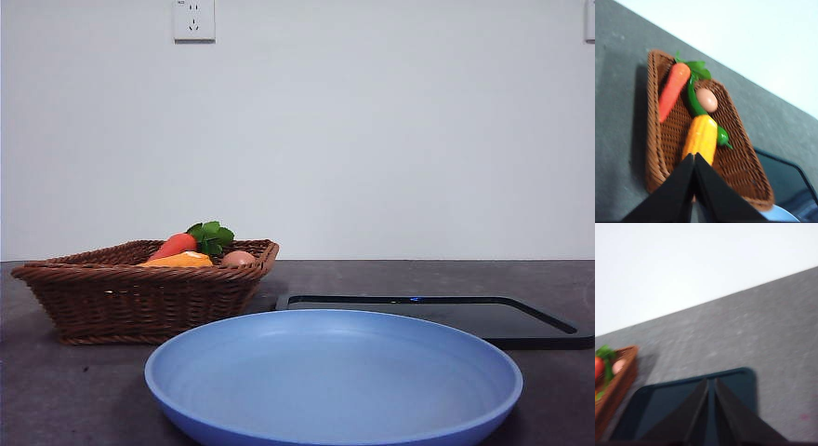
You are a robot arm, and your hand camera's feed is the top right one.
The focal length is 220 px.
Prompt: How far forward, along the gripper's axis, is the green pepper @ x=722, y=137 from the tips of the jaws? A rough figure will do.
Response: 24 cm.

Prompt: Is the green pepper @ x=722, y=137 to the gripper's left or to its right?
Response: Right.

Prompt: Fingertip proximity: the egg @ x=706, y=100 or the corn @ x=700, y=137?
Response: The corn.

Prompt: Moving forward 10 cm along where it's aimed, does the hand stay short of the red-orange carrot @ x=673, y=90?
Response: Yes.

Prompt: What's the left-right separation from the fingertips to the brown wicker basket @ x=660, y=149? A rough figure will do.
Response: 4 cm left.

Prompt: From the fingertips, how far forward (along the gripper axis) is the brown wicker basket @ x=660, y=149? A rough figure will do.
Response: 11 cm.

